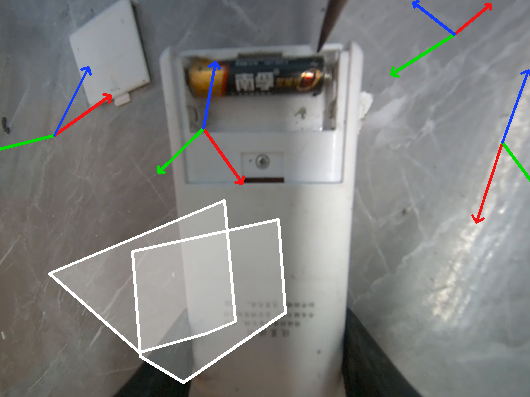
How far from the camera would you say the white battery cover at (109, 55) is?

12 cm.

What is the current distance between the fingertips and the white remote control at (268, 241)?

4 cm.

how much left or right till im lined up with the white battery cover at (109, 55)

8 cm left.

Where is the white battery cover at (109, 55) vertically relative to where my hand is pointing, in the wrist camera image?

10 cm up.

